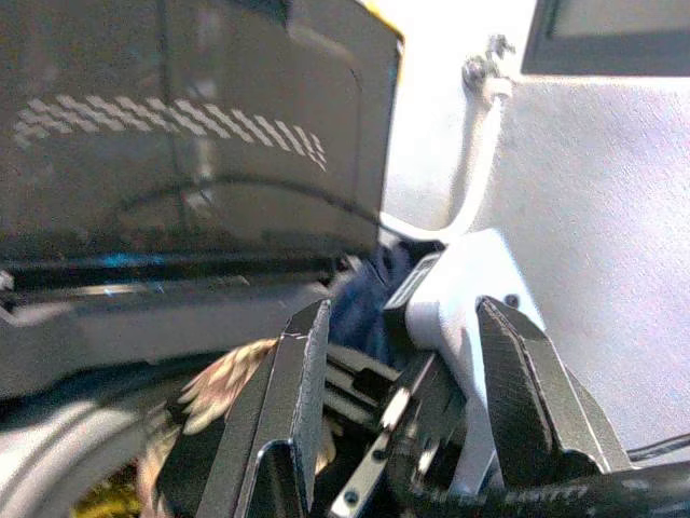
What distance is pixel column 359, row 183 from the camera at?
[a] 1045 mm
[b] 2151 mm
[c] 508 mm
[d] 4426 mm
Answer:
[c] 508 mm
farther from camera: pixel column 277, row 56 or pixel column 613, row 355?
[a] pixel column 277, row 56
[b] pixel column 613, row 355
Answer:
[b] pixel column 613, row 355
Estimate how far from the lens pixel column 111, row 500 is.
[a] 1044 mm
[b] 493 mm
Answer:
[b] 493 mm
How much distance separates the camera from pixel column 293, row 125?
[a] 448 mm
[b] 946 mm
Answer:
[a] 448 mm
Has pixel column 106, row 330 got more than 530 mm of space between it and the camera?
[a] Yes
[b] No
Answer:
[b] No
Tell me the distance from the camera to pixel column 449, row 321.
[a] 60 mm
[b] 129 mm
Answer:
[b] 129 mm
